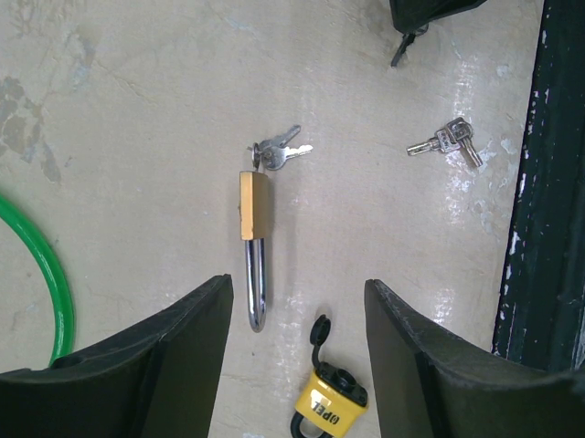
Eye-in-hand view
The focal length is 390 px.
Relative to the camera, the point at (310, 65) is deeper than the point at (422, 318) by twenty-one centimetres.
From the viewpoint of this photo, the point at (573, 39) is twenty-eight centimetres away.
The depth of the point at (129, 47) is thirty-two centimetres.
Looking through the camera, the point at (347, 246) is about thirty-one centimetres away.
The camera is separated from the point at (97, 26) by thirty-two centimetres.
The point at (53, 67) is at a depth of thirty-three centimetres.
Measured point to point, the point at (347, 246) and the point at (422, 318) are twenty-one centimetres apart.
